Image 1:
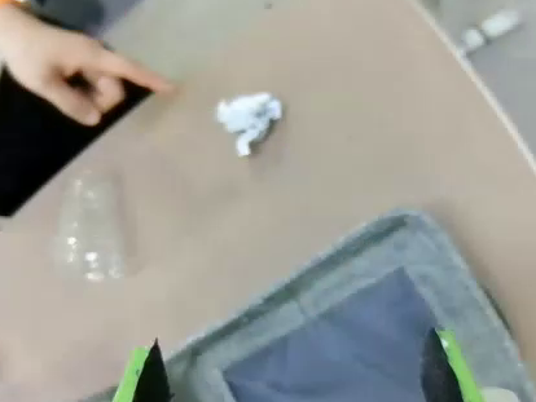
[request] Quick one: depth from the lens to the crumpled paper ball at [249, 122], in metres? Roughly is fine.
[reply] 0.45 m.
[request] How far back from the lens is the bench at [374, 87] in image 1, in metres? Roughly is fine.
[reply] 0.44 m.
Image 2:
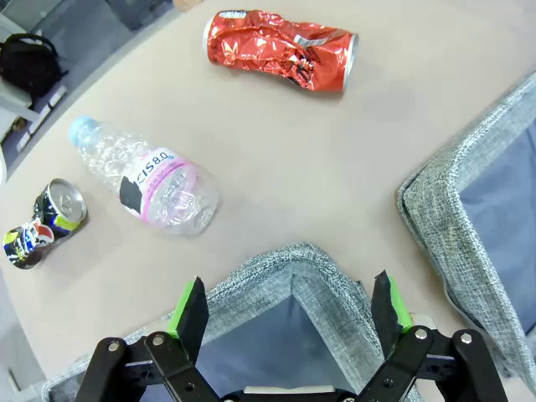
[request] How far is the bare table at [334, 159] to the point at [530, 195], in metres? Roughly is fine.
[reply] 0.19 m.
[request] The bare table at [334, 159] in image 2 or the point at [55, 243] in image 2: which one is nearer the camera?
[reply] The bare table at [334, 159] in image 2.
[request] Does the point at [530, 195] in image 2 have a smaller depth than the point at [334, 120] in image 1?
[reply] Yes.
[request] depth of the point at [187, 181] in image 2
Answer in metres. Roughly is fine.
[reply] 0.22 m.
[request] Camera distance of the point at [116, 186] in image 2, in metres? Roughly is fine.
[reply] 0.23 m.
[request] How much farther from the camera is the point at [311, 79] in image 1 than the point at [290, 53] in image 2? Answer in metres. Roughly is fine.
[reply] 0.24 m.
